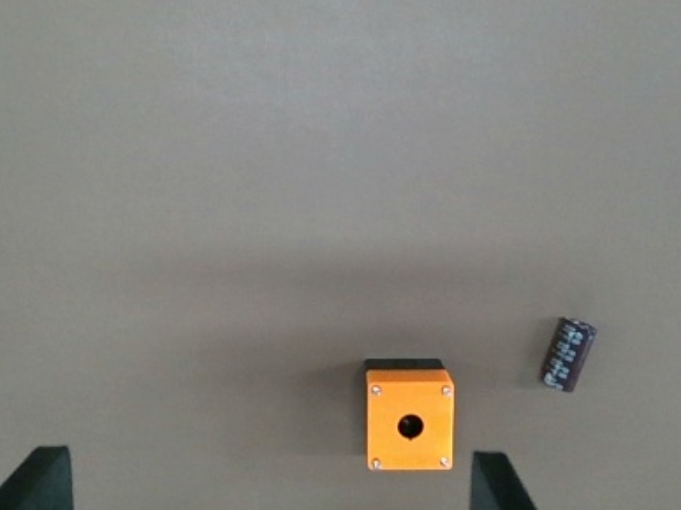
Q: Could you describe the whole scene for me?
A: A plain grey surface holds an orange and black box with a round hole in its face and a screw at each corner. To its right lies a small dark cylinder with pale markings that looks like a capacitor. The dark tips of a gripper show at the bottom edge, and most of the surface is empty.
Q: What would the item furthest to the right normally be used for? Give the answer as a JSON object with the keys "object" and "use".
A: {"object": "capacitor", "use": "storing electric charge in a circuit"}
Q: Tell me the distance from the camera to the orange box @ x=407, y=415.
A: 23.4 inches
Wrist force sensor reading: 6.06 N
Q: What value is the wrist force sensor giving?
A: 6.06 N
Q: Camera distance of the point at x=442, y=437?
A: 23.3 inches
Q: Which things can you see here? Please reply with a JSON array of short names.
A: ["orange and black box with a round hole", "dark cylindrical capacitor", "two dark gripper fingers", "plain grey surface"]
